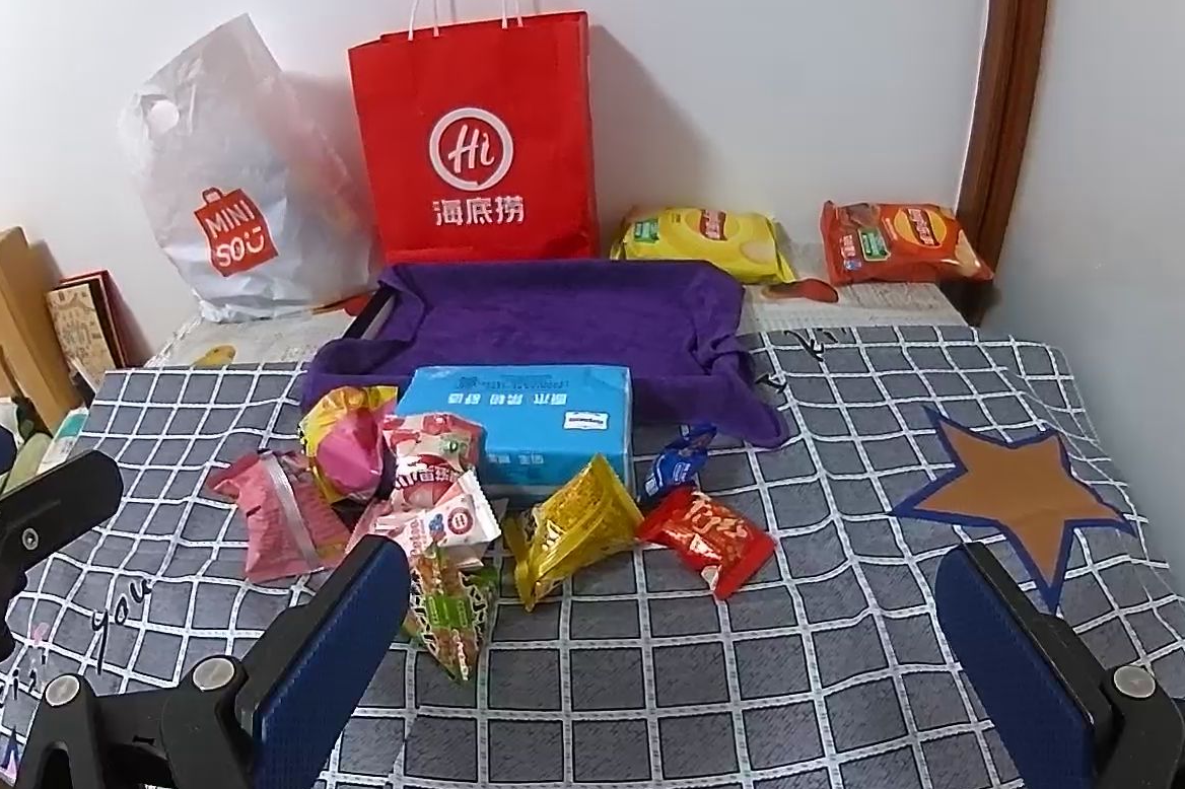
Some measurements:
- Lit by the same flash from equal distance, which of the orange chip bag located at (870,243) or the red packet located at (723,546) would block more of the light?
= the orange chip bag
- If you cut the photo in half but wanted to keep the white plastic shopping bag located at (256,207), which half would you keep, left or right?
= left
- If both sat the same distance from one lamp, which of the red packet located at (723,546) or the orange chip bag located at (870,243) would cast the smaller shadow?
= the red packet
